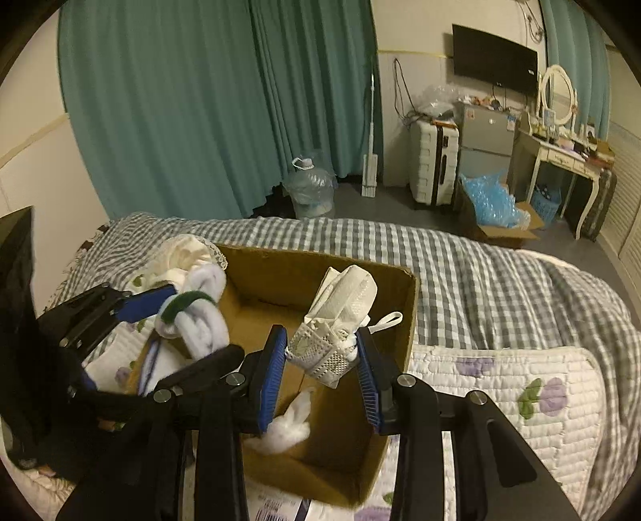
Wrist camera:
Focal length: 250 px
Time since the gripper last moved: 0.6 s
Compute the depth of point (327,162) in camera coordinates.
approx. 1943 mm
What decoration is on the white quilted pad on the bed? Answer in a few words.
Purple flowers with green leaves
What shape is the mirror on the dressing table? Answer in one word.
Oval
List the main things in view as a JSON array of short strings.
["robot grippers", "cardboard box", "bed", "white drawstring pouch", "rolled white cloths", "curtains", "television", "suitcase", "dressing table", "mirror", "plastic water jug", "blue plastic bag"]
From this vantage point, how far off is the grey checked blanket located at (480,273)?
approx. 312 mm
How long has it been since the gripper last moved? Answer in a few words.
0.6 s
